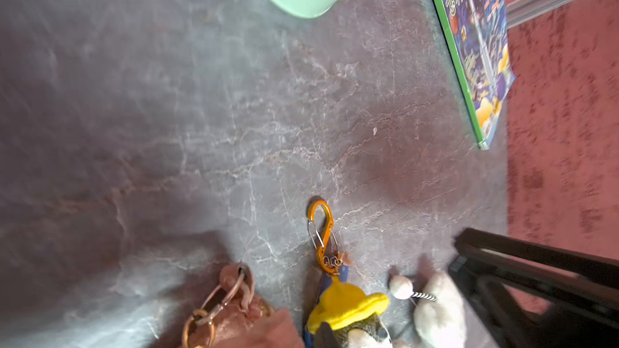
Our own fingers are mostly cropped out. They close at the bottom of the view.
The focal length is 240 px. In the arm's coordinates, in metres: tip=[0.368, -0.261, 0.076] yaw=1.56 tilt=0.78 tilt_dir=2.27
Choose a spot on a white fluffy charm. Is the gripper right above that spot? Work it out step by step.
White fluffy charm: at (440, 311)
Spot straight below the gripper: (250, 304)
Gap right in the picture ≈ 0.215 m
Gap up in the picture ≈ -0.058 m
Picture right, in the arm's axes = (cos(yaw), sin(yaw)) = (cos(1.56), sin(1.56)) = (0.011, 1.000)
Picture up, in the arm's axes = (-sin(yaw), cos(yaw)) = (-1.000, 0.011)
Move = gap right × picture right + gap up × picture up = 0.215 × (0.011, 1.000) + (-0.058) × (-1.000, 0.011) = (0.060, 0.214) m
New position = tip + move = (0.368, -0.261) + (0.060, 0.214) = (0.428, -0.047) m
Length of the move = √(0.060² + 0.214²) = 0.222 m
Lined up (within 0.02 m)? 0.222 ≥ 0.02, so no
